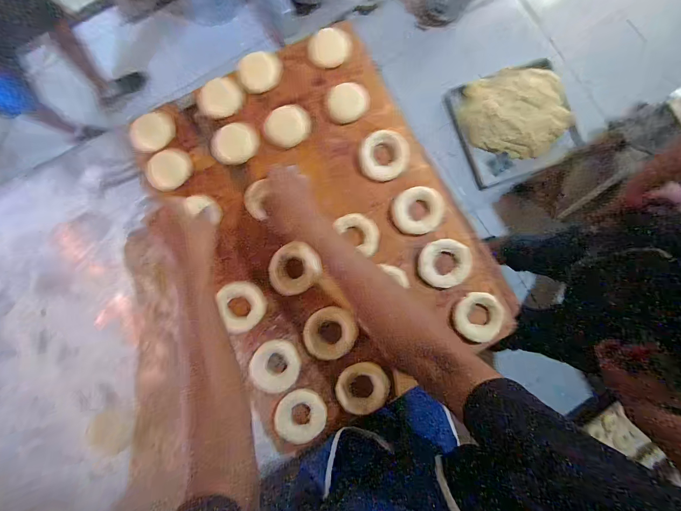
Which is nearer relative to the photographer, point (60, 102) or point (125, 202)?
point (125, 202)

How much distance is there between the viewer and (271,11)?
1.488 metres

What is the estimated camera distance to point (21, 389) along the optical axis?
52.3 cm

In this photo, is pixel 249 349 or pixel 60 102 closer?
pixel 249 349

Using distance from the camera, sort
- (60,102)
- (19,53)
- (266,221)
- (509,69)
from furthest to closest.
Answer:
(509,69), (60,102), (19,53), (266,221)

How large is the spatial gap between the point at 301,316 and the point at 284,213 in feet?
0.543

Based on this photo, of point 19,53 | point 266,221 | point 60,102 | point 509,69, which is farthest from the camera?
point 509,69

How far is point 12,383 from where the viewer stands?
523mm

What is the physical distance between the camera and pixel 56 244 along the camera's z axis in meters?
0.540

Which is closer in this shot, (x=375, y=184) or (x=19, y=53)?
(x=375, y=184)

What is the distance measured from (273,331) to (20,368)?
419 millimetres

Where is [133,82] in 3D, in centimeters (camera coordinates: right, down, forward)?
(-92.0, -77.1, 144.3)

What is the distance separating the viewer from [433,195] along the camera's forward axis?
0.520m

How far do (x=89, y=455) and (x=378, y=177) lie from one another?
2.135 feet

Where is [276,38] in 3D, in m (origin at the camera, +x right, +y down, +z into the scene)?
(-0.309, -1.051, 1.571)

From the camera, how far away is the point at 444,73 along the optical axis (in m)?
1.663

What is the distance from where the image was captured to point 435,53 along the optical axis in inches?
64.69

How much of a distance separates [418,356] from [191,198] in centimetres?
42.7

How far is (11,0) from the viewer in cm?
106.7

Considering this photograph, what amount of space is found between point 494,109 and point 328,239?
1261 millimetres

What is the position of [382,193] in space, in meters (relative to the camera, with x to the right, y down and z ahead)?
(0.069, -0.101, 0.529)

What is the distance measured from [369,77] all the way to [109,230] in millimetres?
510

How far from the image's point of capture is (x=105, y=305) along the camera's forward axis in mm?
539
